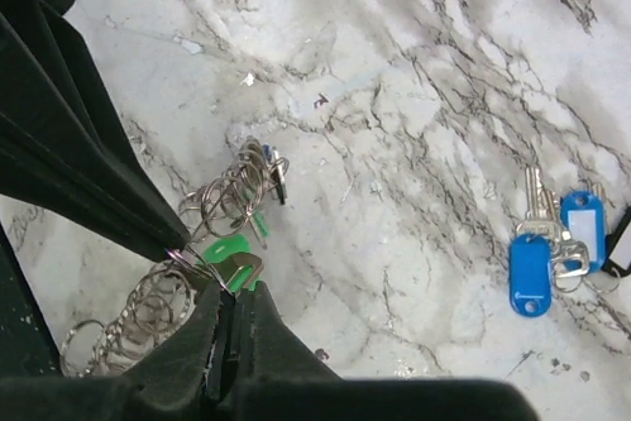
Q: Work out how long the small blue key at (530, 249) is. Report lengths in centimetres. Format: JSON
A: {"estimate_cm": 4.8}
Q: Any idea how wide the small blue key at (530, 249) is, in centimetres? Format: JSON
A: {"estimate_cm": 2.3}
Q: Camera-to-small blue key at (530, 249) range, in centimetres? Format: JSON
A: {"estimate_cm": 28.7}
